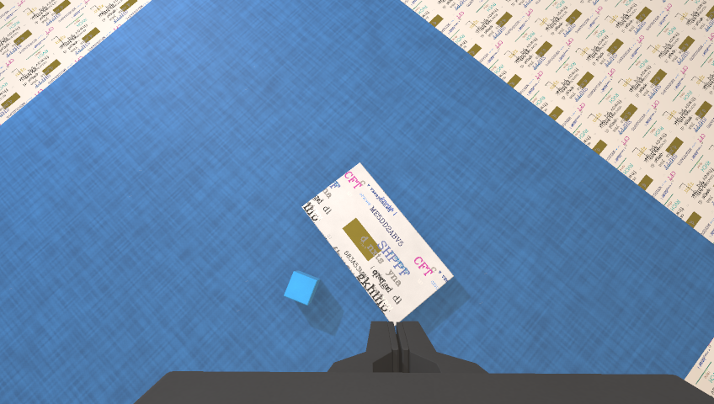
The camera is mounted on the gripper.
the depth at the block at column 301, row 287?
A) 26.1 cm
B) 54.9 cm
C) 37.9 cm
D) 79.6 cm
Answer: C) 37.9 cm
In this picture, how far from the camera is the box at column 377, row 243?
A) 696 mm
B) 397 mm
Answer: B) 397 mm
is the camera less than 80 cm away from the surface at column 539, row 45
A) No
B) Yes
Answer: A) No
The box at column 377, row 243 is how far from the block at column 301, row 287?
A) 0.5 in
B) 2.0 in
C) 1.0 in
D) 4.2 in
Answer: D) 4.2 in
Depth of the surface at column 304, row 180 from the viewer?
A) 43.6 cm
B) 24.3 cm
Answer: A) 43.6 cm
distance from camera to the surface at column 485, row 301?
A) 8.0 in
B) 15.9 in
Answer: B) 15.9 in
